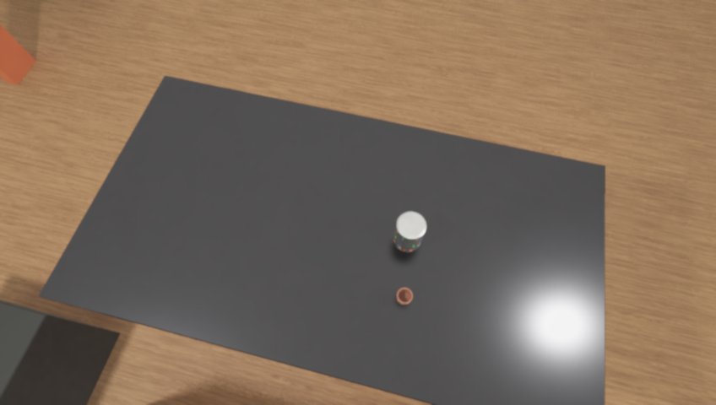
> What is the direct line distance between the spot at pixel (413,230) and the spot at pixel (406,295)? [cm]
17.4
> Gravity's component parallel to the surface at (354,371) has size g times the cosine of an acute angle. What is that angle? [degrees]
90
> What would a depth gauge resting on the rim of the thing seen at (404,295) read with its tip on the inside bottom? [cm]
2.5
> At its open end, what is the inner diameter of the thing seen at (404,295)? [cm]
3.4
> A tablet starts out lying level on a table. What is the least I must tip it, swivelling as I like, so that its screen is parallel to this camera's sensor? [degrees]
25
